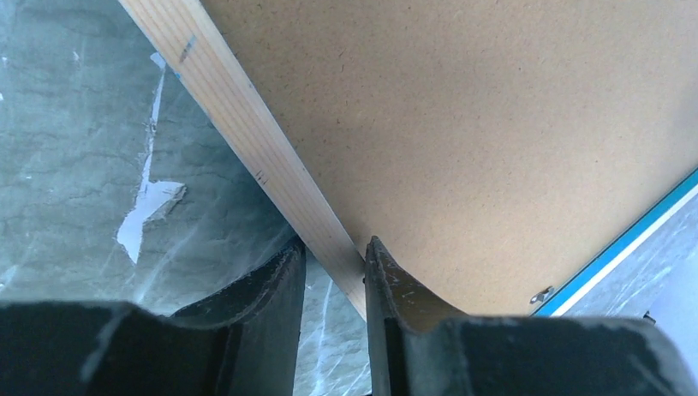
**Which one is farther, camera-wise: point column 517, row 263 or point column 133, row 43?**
Point column 517, row 263

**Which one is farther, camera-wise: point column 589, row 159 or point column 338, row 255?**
Point column 589, row 159

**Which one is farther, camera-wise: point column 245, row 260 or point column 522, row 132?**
Point column 522, row 132

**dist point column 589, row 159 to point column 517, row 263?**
7.9 cm

